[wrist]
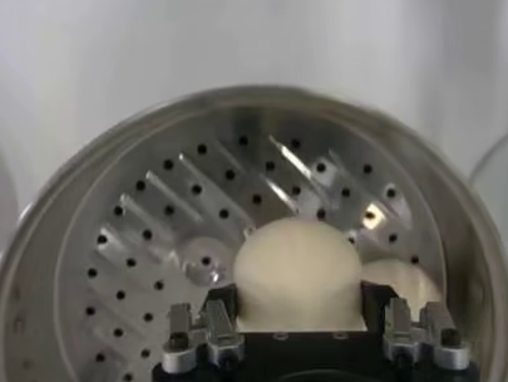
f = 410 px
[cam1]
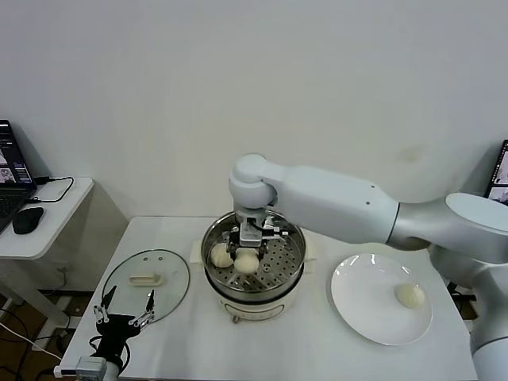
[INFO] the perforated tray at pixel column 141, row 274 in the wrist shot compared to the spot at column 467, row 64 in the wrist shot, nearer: the perforated tray at pixel column 141, row 274 in the wrist shot
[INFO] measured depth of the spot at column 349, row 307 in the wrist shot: 23 cm
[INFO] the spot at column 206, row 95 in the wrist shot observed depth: 20 cm
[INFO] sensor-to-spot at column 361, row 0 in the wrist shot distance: 41 cm
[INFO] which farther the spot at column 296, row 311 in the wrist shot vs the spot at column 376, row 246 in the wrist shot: the spot at column 376, row 246 in the wrist shot
